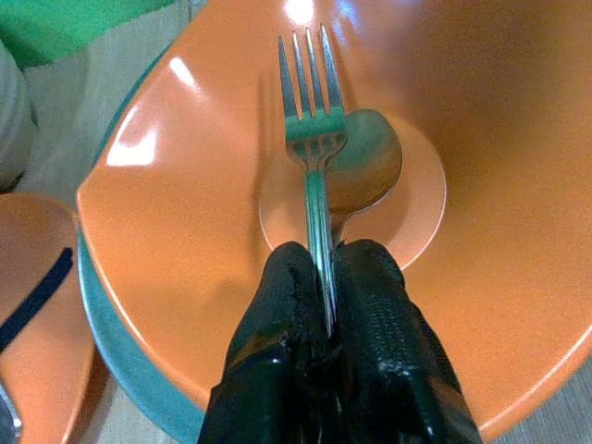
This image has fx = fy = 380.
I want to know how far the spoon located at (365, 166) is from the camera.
15cm
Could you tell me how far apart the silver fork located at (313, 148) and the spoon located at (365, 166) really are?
3cm
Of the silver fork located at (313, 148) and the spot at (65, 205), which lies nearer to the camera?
the silver fork located at (313, 148)
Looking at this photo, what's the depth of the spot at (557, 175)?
11cm
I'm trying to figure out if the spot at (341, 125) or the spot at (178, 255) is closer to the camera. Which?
the spot at (341, 125)
